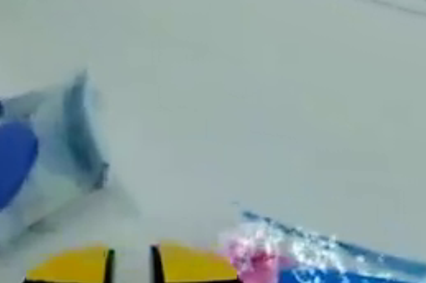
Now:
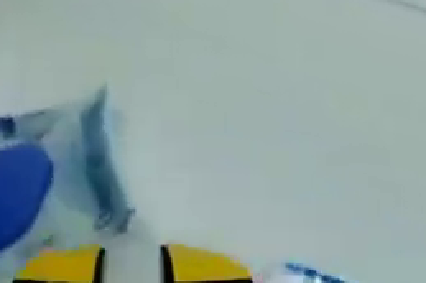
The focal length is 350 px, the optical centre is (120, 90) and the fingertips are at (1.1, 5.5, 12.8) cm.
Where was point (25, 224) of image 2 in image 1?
[13, 190]
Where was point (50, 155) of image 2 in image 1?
[35, 132]
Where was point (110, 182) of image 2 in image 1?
[89, 147]
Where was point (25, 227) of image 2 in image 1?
[13, 193]
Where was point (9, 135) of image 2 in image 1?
out of view
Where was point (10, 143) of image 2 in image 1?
out of view
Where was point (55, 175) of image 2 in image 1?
[40, 149]
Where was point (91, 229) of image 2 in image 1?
[71, 188]
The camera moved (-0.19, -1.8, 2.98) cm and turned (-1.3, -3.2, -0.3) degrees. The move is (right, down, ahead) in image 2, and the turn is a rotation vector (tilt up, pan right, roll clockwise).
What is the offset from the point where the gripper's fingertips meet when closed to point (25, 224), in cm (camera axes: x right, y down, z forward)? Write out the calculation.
Same point in image 1: (13, 190)
Lens distortion: too large to triangulate
Estimated depth ≈ 18.0 cm
Right of the camera ≈ -5.3 cm
Down from the camera ≈ 7.5 cm
From the fingertips = (right, down, depth) - fingertips = (-5.3, 7.5, 18.0) - (1.1, 5.5, 12.8) = (-6.4, 2.0, 5.2) cm
Between the fingers? no
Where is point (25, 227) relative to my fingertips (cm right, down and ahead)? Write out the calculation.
Same point in image 1: (13, 193)
Lens distortion: too large to triangulate
Estimated depth ≈ 17.9 cm
Right of the camera ≈ -5.3 cm
Down from the camera ≈ 7.6 cm
From the fingertips = (right, down, depth) - fingertips = (-5.3, 7.6, 17.9) - (1.1, 5.5, 12.8) = (-6.4, 2.1, 5.1) cm
Between the fingers? no
